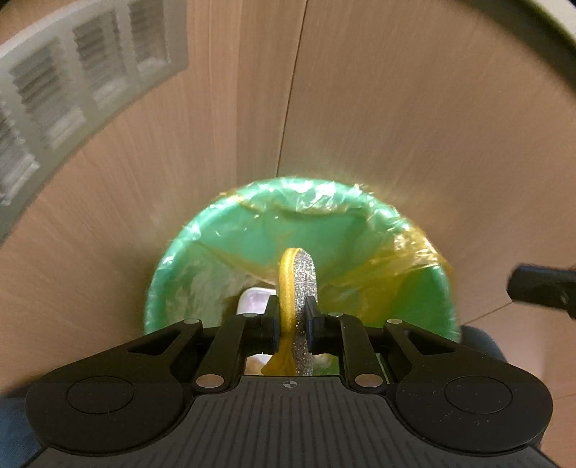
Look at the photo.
What depth would a depth sensor at the camera report for point (65, 175) (inches)?
Approximately 5 inches.
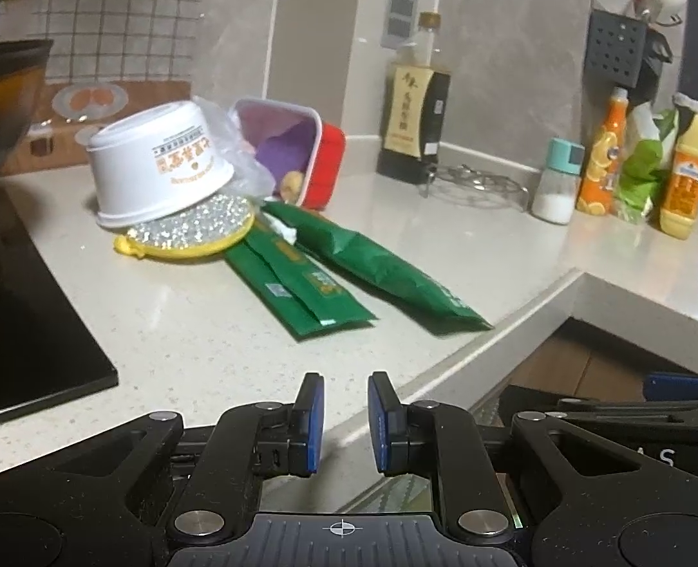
What depth would a depth sensor at the camera report for the red box at pixel (307, 158) (inches)?
Approximately 18 inches.
